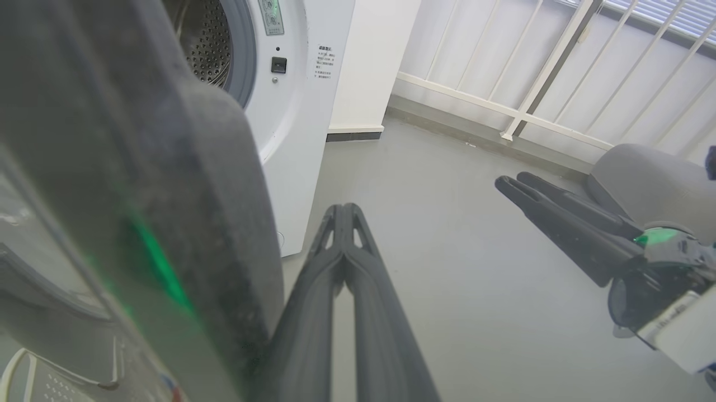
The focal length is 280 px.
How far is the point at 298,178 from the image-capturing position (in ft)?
1.73

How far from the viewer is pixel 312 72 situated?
419 millimetres

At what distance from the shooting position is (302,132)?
0.47 metres

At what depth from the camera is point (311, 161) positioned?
0.51 m

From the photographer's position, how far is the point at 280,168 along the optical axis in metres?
0.50
